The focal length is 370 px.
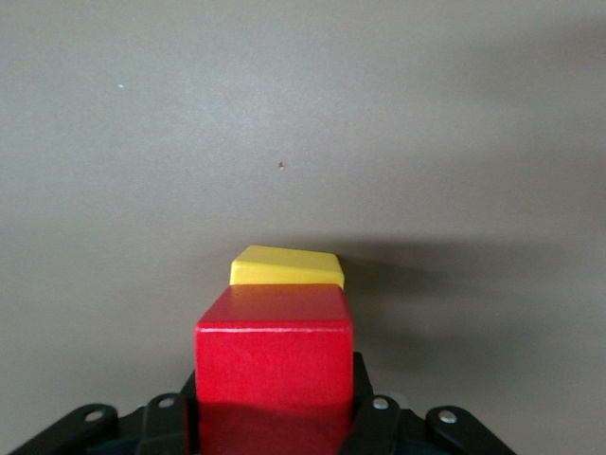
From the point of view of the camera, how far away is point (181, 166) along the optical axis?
0.653 ft

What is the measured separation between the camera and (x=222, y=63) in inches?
7.52

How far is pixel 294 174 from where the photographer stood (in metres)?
0.198

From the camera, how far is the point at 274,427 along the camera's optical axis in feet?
0.381

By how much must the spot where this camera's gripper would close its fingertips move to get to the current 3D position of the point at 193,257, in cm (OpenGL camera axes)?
(-5.3, 4.8, -4.2)

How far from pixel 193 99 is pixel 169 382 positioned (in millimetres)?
163

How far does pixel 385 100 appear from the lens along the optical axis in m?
0.192

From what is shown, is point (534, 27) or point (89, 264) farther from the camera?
point (89, 264)

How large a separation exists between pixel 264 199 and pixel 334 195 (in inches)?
1.50

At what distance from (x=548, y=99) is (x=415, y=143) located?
0.073m

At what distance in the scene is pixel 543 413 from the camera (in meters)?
0.216

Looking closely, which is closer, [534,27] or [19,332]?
[534,27]

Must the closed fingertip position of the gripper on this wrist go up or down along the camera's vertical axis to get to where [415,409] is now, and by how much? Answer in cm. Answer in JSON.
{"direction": "down", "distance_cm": 4.4}

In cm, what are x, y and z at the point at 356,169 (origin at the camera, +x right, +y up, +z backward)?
(2.7, 3.4, -19.7)

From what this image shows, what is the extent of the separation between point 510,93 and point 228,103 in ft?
0.486

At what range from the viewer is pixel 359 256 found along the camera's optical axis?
20.4 cm

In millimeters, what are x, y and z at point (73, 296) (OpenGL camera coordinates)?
(-135, -37, -211)

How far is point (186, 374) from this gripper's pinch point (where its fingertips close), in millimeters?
83

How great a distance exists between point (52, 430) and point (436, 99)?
0.207 meters

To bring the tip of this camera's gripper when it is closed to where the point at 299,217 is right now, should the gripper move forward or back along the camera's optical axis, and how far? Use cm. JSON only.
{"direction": "forward", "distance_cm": 3.7}

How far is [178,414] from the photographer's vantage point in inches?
4.26

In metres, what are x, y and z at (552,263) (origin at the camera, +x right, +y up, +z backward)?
(0.137, -0.018, -0.203)

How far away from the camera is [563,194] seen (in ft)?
0.647

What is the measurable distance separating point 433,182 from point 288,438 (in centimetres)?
14.4
